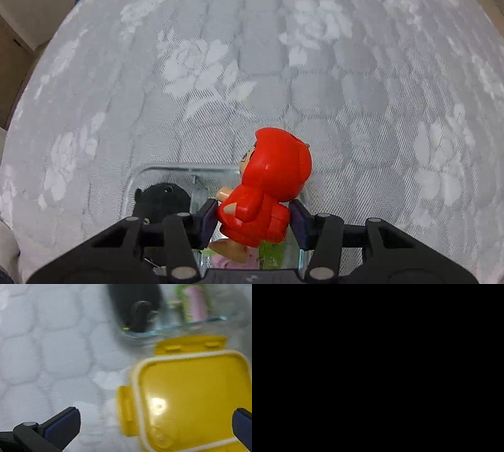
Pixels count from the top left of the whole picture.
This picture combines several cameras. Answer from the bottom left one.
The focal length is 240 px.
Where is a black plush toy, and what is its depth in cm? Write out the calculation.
Location: (134, 291)
Edge pixels: (112, 305), (161, 290)
Span in pixels = √((161 - 112)² + (305 - 290)²) = 51 px
Physical span ≈ 7.2 cm
Distance from the camera = focal length · physical span / span in pixels = 240 · 7.2 / 51 = 33.9 cm
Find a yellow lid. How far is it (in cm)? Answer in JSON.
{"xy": [194, 394], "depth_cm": 34.0}
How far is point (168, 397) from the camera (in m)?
0.332
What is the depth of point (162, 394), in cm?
33.2
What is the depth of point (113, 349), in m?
0.347
